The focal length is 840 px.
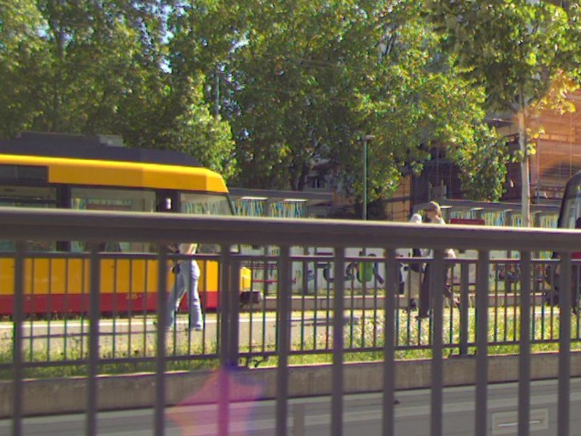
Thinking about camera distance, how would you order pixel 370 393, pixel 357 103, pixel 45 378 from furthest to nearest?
pixel 357 103, pixel 370 393, pixel 45 378

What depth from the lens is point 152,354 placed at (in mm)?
8758

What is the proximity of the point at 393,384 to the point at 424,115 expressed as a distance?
1319 inches

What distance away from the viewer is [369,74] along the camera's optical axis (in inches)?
1670

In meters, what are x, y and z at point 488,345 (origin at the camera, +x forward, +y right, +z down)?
(9.13, 2.20, 1.36)

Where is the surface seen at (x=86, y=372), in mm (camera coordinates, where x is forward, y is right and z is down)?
(7444, -1679, 1252)

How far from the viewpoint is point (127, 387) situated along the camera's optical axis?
719 centimetres

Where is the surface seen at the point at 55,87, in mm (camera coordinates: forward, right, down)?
(49669, -12709, -6848)

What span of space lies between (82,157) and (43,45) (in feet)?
139

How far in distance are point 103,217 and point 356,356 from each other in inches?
288

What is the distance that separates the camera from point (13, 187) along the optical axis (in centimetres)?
1828

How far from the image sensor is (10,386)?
6.93m

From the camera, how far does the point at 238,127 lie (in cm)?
4232

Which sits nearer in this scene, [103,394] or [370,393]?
[103,394]

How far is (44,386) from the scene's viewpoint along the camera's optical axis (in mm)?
7117

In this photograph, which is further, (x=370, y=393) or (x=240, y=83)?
(x=240, y=83)

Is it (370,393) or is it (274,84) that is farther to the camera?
(274,84)

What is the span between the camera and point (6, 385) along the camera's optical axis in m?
6.99

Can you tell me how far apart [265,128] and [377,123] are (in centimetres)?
550

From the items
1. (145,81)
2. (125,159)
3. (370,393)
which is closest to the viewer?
(370,393)

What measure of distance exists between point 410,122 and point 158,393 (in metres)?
34.9

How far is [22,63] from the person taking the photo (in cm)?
4976

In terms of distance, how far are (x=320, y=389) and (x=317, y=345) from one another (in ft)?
1.33
